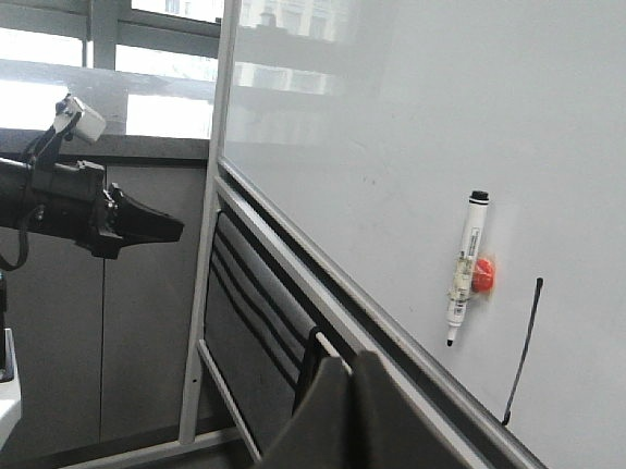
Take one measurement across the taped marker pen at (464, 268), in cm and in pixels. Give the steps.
Actual size ≈ 13.9 cm
Edges: (448, 345), (480, 192)
Size in pixels = √((480 - 448)² + (345 - 192)²) = 156 px
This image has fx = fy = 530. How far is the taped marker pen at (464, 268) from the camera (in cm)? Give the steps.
Depth = focal length × actual size / size in pixels = 530 × 13.9 / 156 = 47.2 cm
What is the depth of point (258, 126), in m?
0.835
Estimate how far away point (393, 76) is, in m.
0.538
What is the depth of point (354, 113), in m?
0.600
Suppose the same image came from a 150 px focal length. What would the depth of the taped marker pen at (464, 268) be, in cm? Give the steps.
Depth = focal length × actual size / size in pixels = 150 × 13.9 / 156 = 13.4 cm
